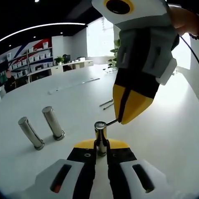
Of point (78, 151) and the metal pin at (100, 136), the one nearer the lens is point (78, 151).
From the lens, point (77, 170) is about five centimetres away.
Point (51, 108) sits thirteen centimetres from the camera.
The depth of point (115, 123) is eighteen centimetres.
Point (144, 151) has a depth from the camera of eleven centimetres.
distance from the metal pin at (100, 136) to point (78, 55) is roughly five hundred forty-five centimetres
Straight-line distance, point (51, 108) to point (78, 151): nine centimetres.
